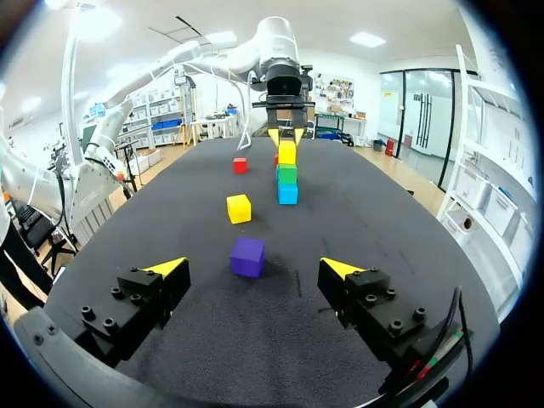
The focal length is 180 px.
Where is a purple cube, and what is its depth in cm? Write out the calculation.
Position in the image: (246, 257)
Edges: (231, 254), (263, 260)
Size in the image = √((263 − 231)² + (260 − 254)²) = 33 px
True size ≈ 3.2 cm
Depth = focal length × true size ÷ size in the image = 180 × 3.2 ÷ 33 = 17.5 cm
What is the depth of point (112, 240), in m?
0.212
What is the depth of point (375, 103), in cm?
377.4
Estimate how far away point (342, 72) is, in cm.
353.0
